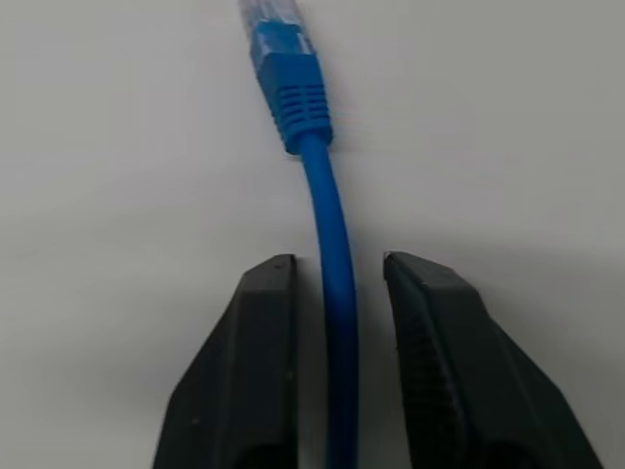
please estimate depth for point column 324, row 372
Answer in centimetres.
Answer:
10.3
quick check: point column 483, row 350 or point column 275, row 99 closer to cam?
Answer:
point column 483, row 350
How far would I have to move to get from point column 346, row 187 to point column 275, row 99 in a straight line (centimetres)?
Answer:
2.2
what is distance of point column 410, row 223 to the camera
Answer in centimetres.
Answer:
11.1
